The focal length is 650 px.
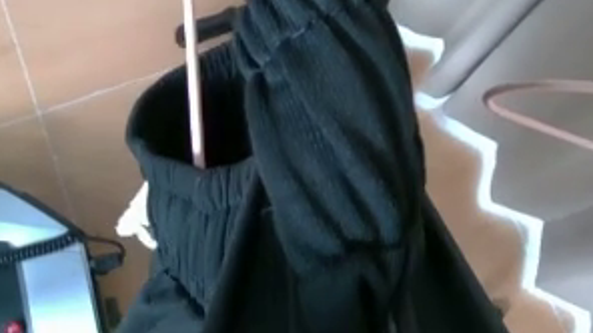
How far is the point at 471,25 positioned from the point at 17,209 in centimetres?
78.0

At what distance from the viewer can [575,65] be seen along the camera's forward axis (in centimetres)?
91.9

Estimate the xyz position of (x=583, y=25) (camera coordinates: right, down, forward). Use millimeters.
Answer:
(380, -187, 871)

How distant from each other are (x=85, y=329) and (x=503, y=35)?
2.547 feet

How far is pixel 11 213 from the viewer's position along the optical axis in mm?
958

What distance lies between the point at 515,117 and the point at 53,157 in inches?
33.06

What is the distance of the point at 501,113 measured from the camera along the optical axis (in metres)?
1.05

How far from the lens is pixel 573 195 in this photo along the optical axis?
1032 mm

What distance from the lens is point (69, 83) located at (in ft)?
4.14

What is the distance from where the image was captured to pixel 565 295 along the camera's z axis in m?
1.16

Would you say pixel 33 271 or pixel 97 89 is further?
pixel 97 89

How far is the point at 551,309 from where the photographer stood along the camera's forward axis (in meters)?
1.23

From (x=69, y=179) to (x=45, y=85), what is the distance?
194 millimetres

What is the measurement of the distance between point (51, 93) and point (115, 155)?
176 mm

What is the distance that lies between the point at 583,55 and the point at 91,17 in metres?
0.91

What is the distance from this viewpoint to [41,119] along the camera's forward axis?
1240 mm

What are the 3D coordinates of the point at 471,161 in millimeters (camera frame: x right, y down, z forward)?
(336, -9, 1263)

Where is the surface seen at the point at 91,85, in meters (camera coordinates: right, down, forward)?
(-0.405, -0.159, 1.266)

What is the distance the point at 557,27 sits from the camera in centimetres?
91.6
